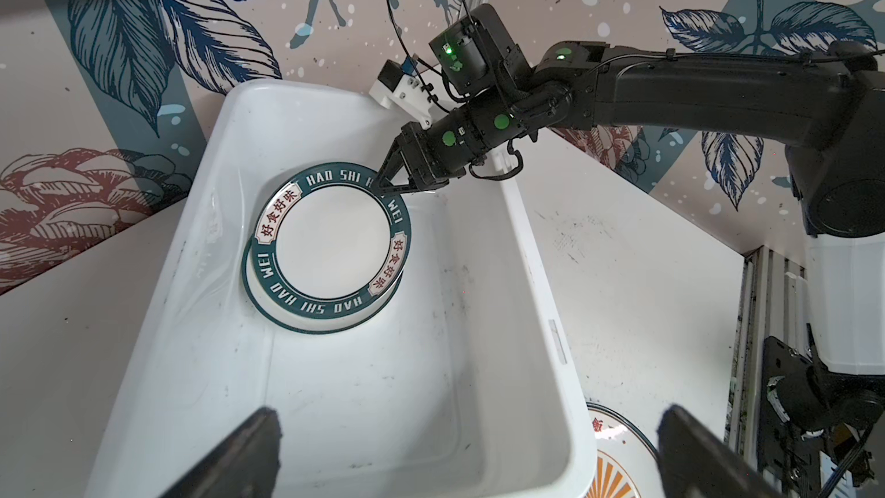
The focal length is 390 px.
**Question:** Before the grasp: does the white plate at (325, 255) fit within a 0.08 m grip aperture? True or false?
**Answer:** False

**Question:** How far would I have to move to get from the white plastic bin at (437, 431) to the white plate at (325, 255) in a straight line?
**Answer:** Around 0.221 m

